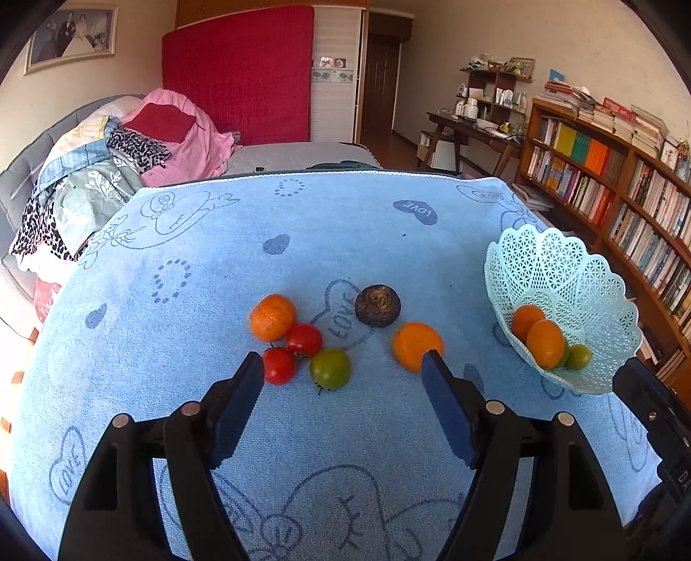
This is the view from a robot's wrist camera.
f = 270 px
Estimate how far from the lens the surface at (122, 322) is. In camera coordinates, the surface at (122, 322) has a depth of 20cm.
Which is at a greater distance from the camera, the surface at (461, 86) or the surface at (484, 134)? As for the surface at (461, 86) and the surface at (484, 134), the farther away is the surface at (461, 86).
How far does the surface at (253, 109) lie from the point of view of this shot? The image puts the surface at (253, 109) at a depth of 231cm.
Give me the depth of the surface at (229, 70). The range from the camera to the surface at (229, 70) is 197cm.
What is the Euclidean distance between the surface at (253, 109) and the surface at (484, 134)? The surface at (253, 109) and the surface at (484, 134) sit about 230cm from each other.
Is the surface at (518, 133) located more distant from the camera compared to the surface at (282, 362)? Yes
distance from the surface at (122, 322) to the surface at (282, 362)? Measured point to point, the surface at (122, 322) and the surface at (282, 362) are 18cm apart.
